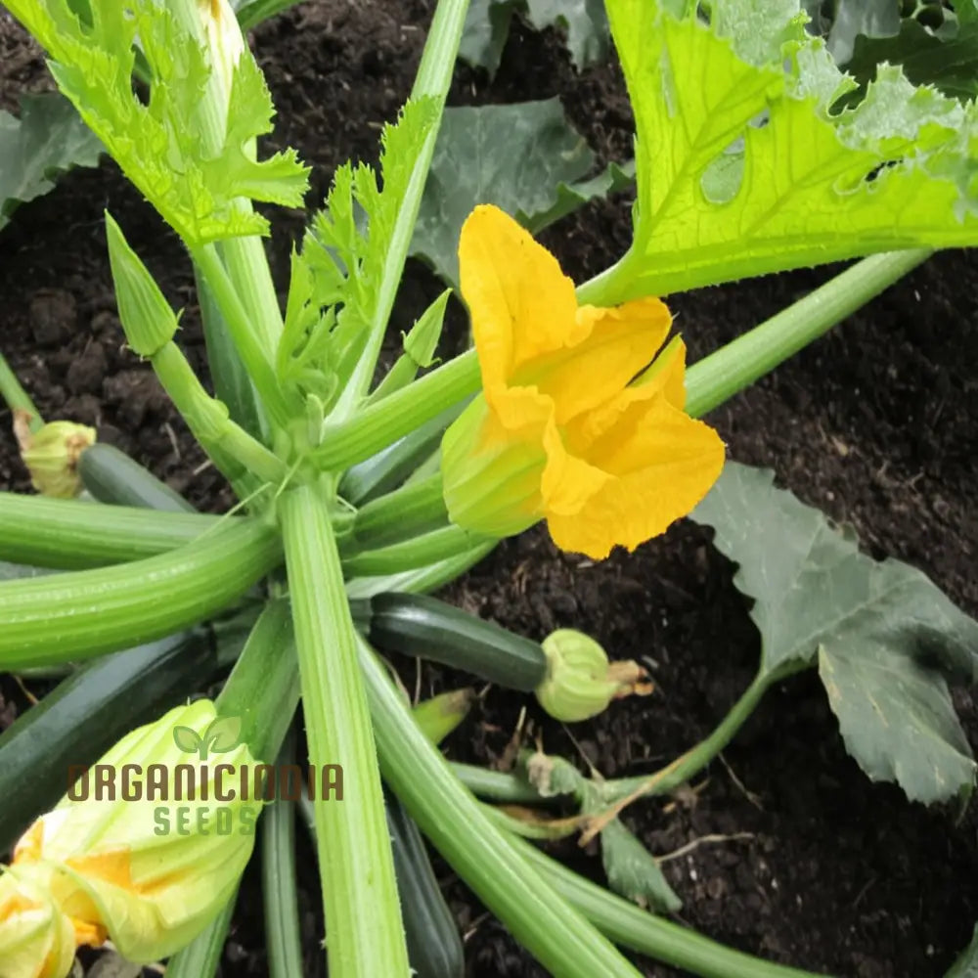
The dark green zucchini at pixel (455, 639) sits seventy-two centimetres from the camera.
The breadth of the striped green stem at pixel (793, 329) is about two centimetres.
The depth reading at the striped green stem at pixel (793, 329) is seventy-five centimetres.
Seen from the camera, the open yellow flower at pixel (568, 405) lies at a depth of fifty-three centimetres.
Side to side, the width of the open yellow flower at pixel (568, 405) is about twelve centimetres.
